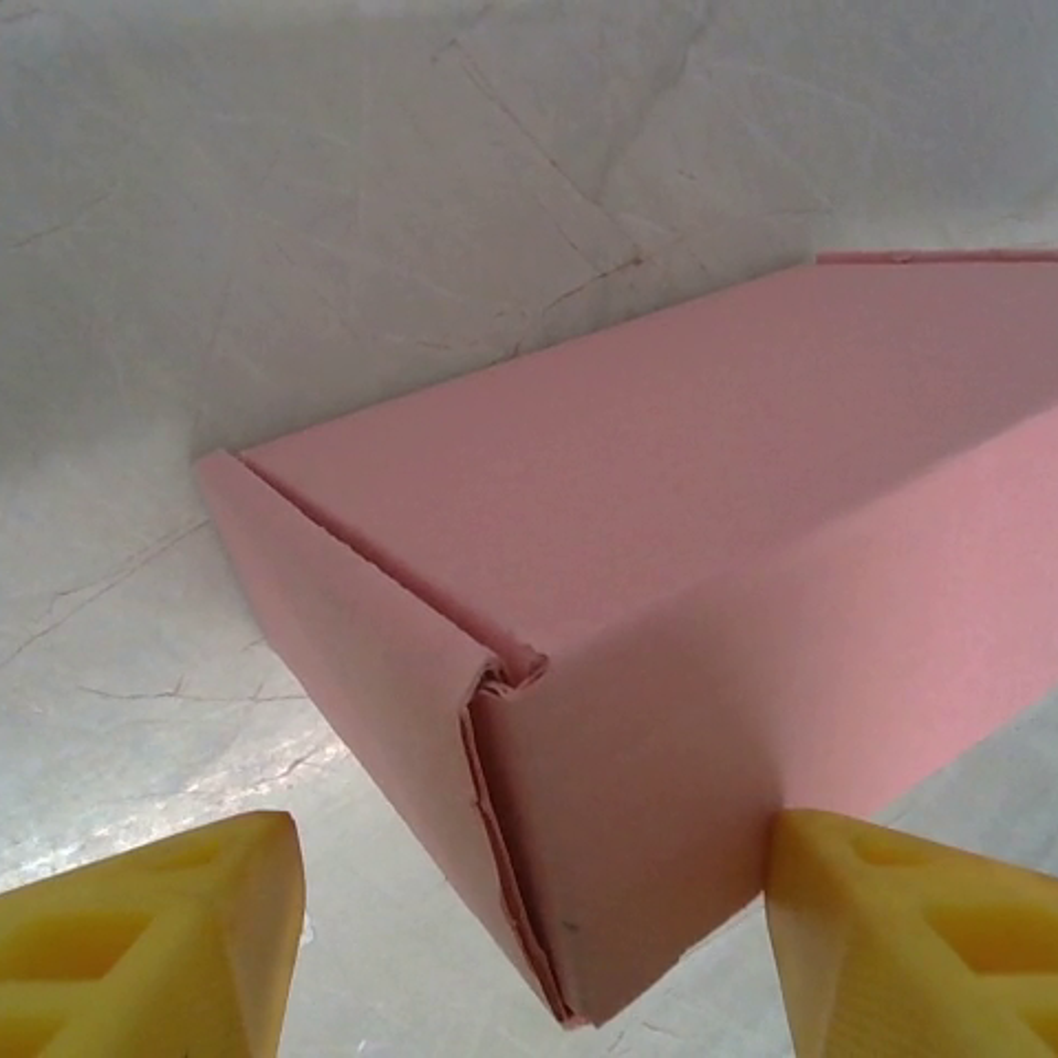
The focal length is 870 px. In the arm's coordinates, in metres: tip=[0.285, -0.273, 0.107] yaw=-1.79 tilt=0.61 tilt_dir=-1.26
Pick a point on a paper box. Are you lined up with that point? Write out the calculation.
Paper box: pixel (708, 563)
Going straight down, the gripper lands at: (530, 859)
Gap right in the image ≈ 0.011 m
Gap up in the image ≈ 0.033 m
Image right, in the arm's axes = (cos(yaw), sin(yaw)) = (cos(-1.79), sin(-1.79)) = (-0.217, -0.976)
Image up, in the arm's axes = (-sin(yaw), cos(yaw)) = (0.976, -0.217)
Move = gap right × image right + gap up × image up = 0.011 × (-0.217, -0.976) + 0.033 × (0.976, -0.217) = (0.030, -0.018) m
New position = tip + move = (0.285, -0.273) + (0.030, -0.018) = (0.315, -0.291) m
Distance to move = √(0.030² + (-0.018)²) = 0.035 m
Lined up (within 0.02 m)? 0.035 ≥ 0.02, so no
